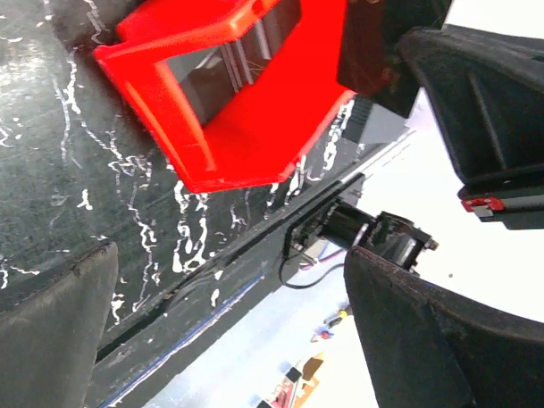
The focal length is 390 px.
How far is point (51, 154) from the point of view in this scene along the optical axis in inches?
7.89

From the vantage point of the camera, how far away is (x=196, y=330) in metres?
0.43

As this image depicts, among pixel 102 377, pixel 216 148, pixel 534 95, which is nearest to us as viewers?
pixel 534 95

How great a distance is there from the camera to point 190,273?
0.37 meters

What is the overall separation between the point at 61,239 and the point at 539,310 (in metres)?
0.82

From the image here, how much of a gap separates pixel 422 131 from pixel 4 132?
71.3 centimetres

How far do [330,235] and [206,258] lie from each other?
0.771 ft

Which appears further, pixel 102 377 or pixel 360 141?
pixel 360 141

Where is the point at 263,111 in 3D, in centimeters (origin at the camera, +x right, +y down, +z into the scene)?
(-0.7, -6.7, 27.9)

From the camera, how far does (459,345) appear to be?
77 mm

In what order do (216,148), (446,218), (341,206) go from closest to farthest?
1. (216,148)
2. (341,206)
3. (446,218)

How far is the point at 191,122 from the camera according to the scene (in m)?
0.21

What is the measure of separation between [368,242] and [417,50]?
357mm

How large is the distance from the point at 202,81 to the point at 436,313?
0.22 metres

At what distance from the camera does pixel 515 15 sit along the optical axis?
0.57m

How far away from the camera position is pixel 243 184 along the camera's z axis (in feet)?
0.85

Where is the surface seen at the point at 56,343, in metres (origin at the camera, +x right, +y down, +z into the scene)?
(-0.056, 0.036, 0.095)

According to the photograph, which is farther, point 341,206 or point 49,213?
point 341,206

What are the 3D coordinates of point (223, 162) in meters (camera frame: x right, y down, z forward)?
(-0.033, -0.029, 0.262)

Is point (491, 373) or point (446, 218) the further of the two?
point (446, 218)

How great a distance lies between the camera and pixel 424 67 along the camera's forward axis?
19.3cm

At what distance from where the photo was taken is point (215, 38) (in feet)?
0.54

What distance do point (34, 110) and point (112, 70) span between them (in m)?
0.04
